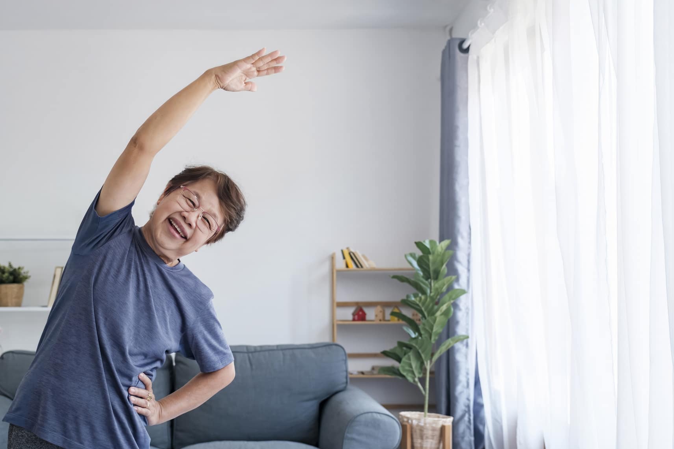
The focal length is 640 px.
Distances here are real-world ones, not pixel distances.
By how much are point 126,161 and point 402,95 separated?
3127mm

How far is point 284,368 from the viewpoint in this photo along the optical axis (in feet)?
10.5

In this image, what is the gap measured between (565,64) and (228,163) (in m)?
2.33

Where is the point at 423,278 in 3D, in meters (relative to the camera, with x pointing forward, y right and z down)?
(3.24, 0.44, 0.28)

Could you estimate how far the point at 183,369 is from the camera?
3.20 m

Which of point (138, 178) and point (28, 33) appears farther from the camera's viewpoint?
point (28, 33)

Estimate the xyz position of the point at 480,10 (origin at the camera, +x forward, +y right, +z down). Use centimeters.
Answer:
(356, 78, -117)

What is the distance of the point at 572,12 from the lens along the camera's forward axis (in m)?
2.16

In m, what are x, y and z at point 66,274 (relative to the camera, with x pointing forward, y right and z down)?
(1.27, -0.55, 0.10)

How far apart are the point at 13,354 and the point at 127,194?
243cm

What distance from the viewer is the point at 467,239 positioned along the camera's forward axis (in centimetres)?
351

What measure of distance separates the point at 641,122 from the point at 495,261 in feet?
4.64

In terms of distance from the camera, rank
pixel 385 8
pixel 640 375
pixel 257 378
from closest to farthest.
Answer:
pixel 640 375
pixel 257 378
pixel 385 8

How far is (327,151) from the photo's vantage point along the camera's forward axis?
407 cm

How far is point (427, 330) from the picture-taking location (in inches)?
124

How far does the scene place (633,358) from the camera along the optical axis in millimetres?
1710

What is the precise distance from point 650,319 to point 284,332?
262 cm

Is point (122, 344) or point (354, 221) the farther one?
point (354, 221)

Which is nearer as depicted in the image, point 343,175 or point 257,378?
point 257,378

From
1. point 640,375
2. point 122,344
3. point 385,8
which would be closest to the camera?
point 122,344

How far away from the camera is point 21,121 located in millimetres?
3926

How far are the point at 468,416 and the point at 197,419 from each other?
4.64 ft

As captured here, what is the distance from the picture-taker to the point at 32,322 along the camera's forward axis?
3845mm
